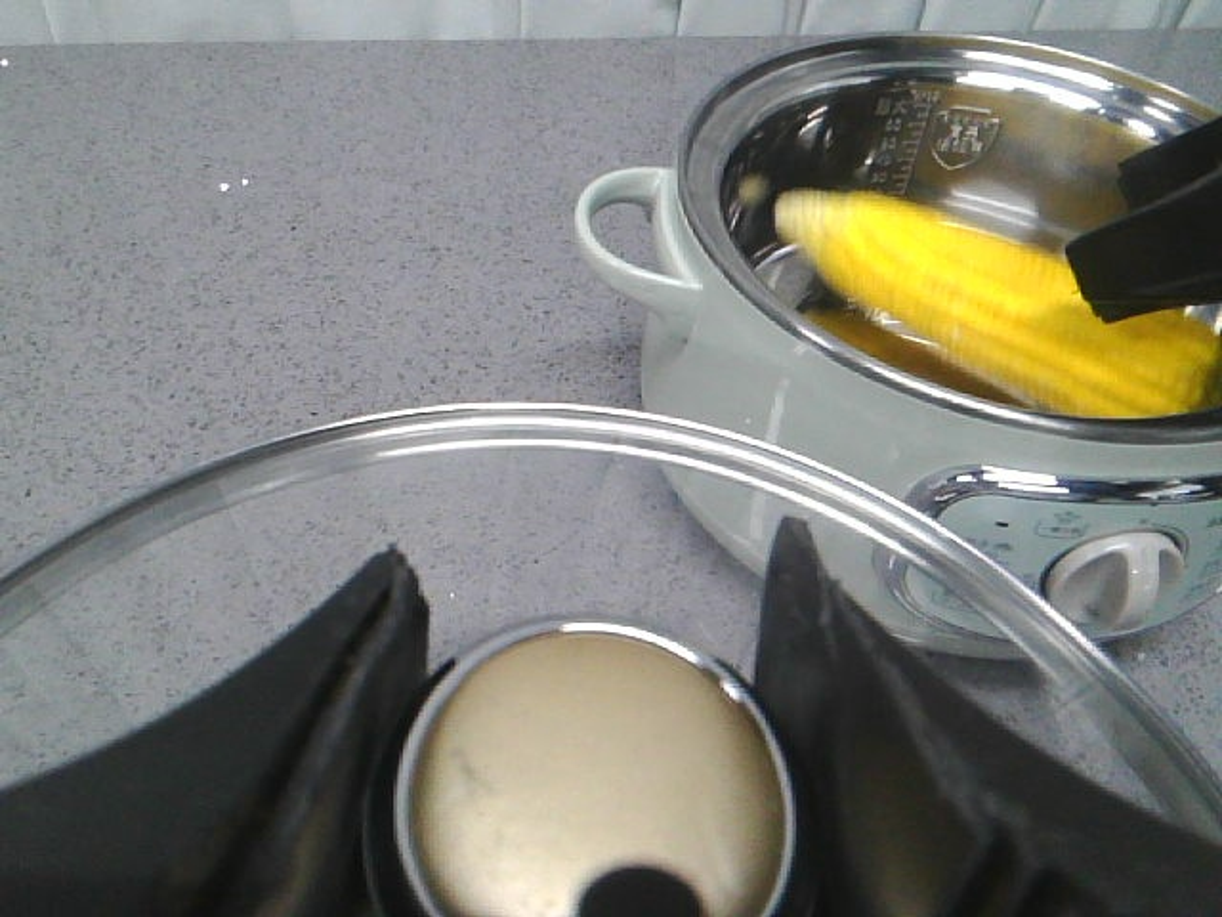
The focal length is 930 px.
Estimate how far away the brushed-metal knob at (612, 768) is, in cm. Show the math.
Real size ~ 4.0 cm
Opposite edges: (398, 768), (787, 768)
Size in the image = 787 - 398 = 389 px
Distance from the camera = focal length * real size / size in the image = 930 * 4.0 / 389 = 9.6 cm
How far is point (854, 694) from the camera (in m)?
0.094
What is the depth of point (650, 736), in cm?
9.7
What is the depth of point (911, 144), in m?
0.425
